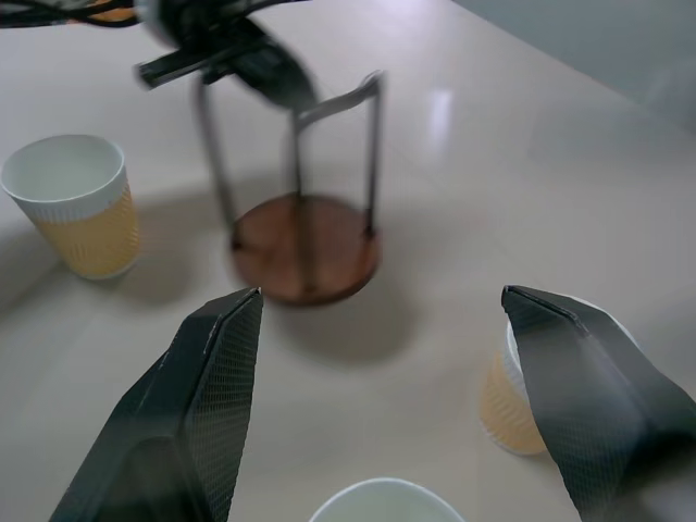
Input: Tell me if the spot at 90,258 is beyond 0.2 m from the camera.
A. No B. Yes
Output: B.
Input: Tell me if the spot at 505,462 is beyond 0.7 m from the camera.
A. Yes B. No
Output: B.
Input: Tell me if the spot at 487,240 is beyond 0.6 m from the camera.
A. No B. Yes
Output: A.
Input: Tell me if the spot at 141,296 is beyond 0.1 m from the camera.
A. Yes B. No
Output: A.
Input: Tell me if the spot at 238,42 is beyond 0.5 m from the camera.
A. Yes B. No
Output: B.
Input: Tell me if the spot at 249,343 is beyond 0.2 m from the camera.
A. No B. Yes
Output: A.
